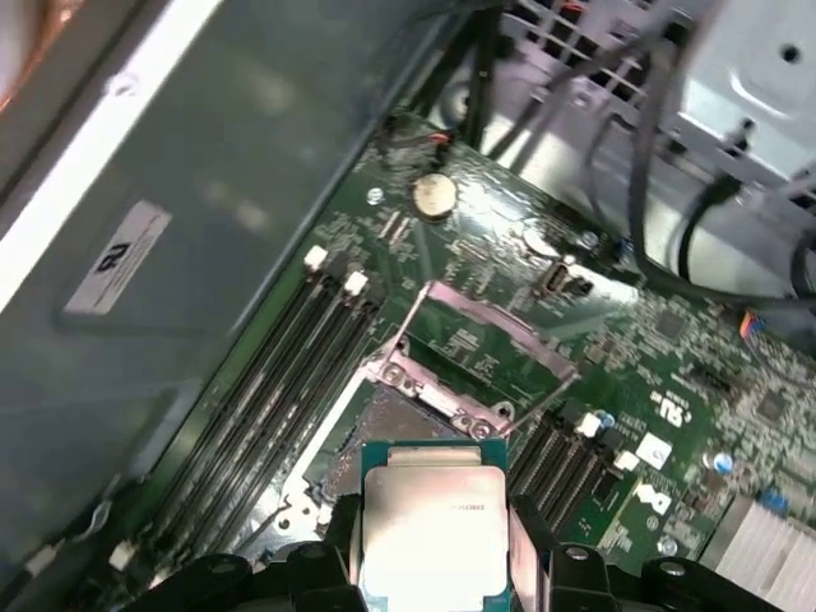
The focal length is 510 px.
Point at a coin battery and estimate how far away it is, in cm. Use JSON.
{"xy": [434, 194], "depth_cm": 23.0}
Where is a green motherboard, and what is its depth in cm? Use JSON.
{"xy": [663, 346], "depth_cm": 23.1}
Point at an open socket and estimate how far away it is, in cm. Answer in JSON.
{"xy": [384, 418], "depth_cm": 22.4}
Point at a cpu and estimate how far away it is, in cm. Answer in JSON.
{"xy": [434, 517], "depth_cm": 14.9}
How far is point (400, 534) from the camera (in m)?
0.149
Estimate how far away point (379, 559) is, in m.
0.150
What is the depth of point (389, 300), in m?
0.232
